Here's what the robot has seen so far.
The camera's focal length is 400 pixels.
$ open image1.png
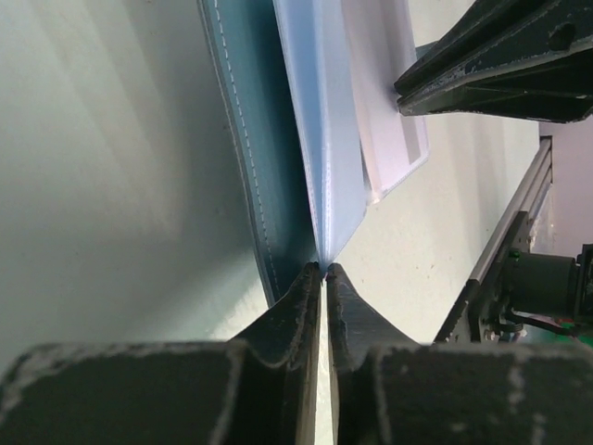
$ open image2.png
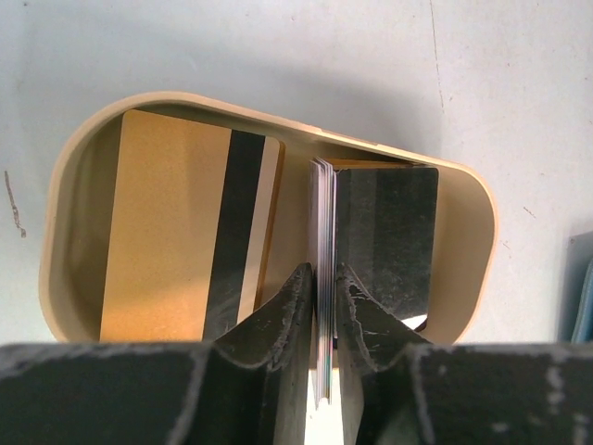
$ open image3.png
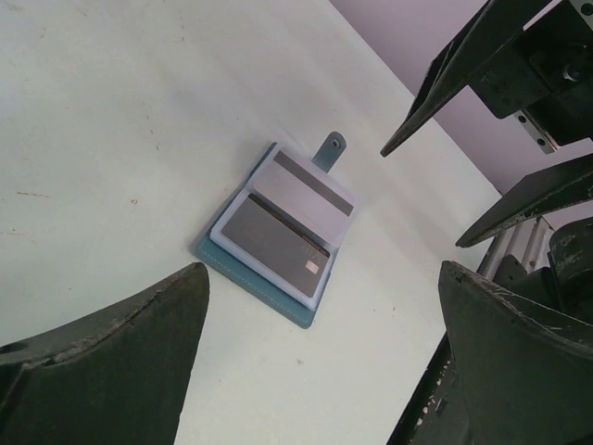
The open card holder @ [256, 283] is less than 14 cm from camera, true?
No
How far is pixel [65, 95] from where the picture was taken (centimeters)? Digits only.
30.4
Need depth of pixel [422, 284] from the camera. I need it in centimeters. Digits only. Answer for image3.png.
40.3
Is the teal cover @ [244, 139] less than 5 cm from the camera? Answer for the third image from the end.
No
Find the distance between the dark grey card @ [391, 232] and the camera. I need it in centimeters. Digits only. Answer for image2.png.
17.5
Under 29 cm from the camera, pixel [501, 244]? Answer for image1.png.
No
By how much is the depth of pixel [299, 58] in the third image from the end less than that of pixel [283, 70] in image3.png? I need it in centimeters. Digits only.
36.7
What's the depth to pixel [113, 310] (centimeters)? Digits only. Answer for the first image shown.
11.5
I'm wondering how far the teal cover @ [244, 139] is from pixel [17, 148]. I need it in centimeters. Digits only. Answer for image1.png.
5.4
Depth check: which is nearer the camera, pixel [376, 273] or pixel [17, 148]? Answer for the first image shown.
pixel [17, 148]
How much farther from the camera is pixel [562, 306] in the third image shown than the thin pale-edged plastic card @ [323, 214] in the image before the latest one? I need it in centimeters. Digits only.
22.9
